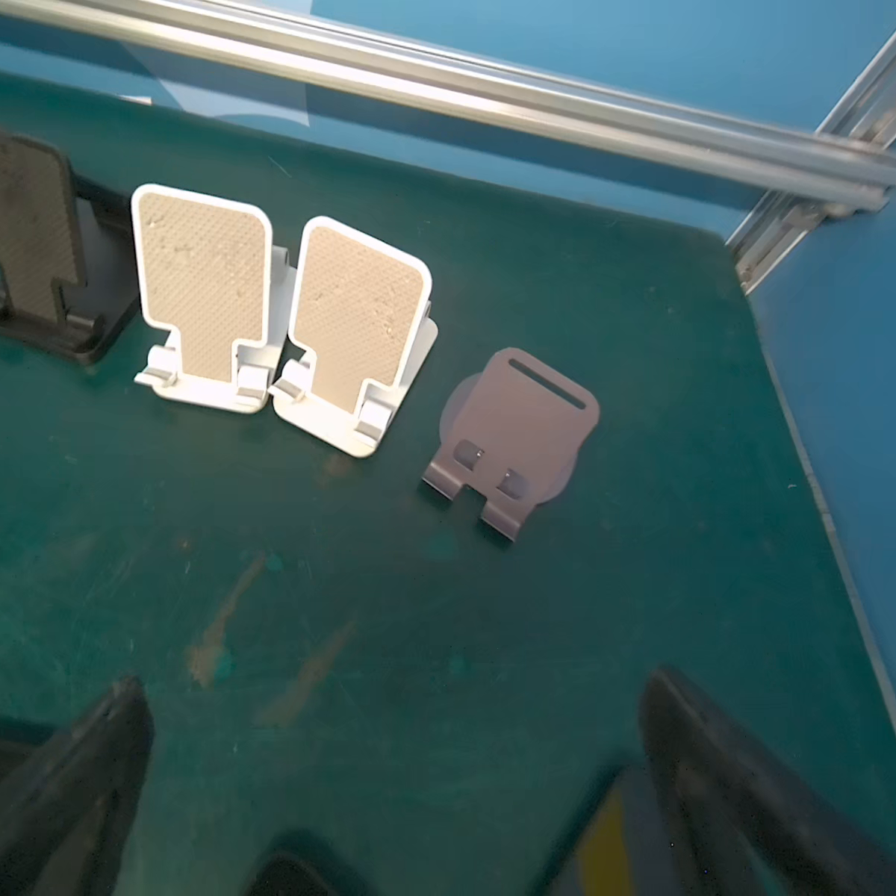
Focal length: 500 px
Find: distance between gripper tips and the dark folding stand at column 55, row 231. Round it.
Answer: Roughly 27 cm.
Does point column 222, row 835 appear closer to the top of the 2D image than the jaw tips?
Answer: No.
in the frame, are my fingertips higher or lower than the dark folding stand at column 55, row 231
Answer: Lower.
